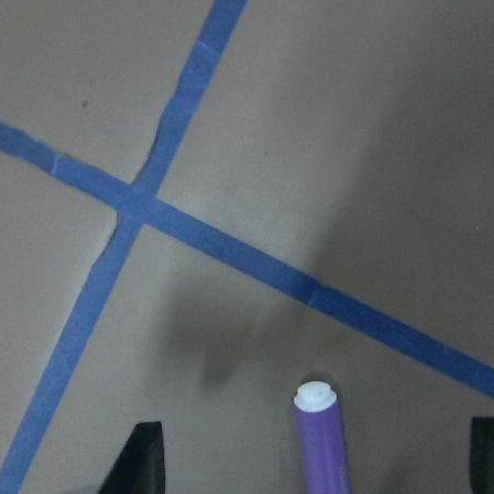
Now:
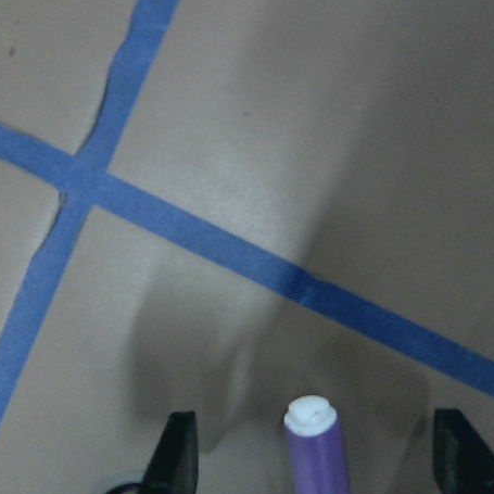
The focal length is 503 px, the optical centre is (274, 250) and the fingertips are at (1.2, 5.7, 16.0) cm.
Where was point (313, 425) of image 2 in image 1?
[317, 404]
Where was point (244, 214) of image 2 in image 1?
[264, 232]
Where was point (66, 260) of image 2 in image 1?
[120, 267]
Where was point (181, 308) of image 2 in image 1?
[211, 307]
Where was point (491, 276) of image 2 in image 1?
[462, 284]
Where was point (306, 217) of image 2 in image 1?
[313, 235]
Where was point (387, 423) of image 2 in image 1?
[376, 402]
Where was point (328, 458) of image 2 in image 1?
[329, 431]
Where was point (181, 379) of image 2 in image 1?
[210, 365]
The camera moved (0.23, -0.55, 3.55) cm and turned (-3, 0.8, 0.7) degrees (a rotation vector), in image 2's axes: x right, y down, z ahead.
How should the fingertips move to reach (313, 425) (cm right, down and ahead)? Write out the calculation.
In image 1: (317, 404)
Lens distortion: small
Corrected for the turn = (317, 404) rotated by (3, -0.8, -0.7) degrees = (311, 375)
Shift in y = 375 - 425 = -50 px
Pixels from centre = 375 - 250 = 125 px
Depth = (focal length · move down - pixels from centre · move ahead) / shift = (503 · (-0.55) - 125 · 3.55) / (-50) = (-276.65 - 443.75) / (-50) = -720.4 / (-50) = 14.4 cm
Right of the camera = (x - centre x) · depth / focal length = (313 - 274) · 14.4 / 503 = 1.1 cm
Down from the camera = (y - centre y) · depth / focal length = (425 - 250) · 14.4 / 503 = 5.0 cm
Offset = (right, down, depth) - fingertips = (1.1, 5.0, 14.4) - (1.2, 5.7, 16.0) = (-0.1, -0.7, -1.6) cm
Would closing now pinch that exact spot? yes
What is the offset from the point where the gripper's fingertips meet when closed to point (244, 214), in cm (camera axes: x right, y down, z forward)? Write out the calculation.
In image 1: (264, 232)
Lens distortion: small
Corrected for the turn = (264, 232) rotated by (3, -0.8, -0.7) degrees = (257, 206)
Shift in x = 257 - 244 = 13 px
Pixels from centre = 257 - 274 = -17 px
Depth = (focal length · move right - pixels from centre · move ahead) / shift = (503 · 0.23 - (-17) · 3.55) / 13 = (115.69 - (-60.35)) / 13 = 176.04 / 13 = 13.5 cm
Right of the camera = (x - centre x) · depth / focal length = (244 - 274) · 13.5 / 503 = -0.8 cm
Down from the camera = (y - centre y) · depth / focal length = (214 - 250) · 13.5 / 503 = -1.0 cm
Offset = (right, down, depth) - fingertips = (-0.8, -1.0, 13.5) - (1.2, 5.7, 16.0) = (-2.0, -6.7, -2.5) cm
Would closing now pinch that exact spot? no
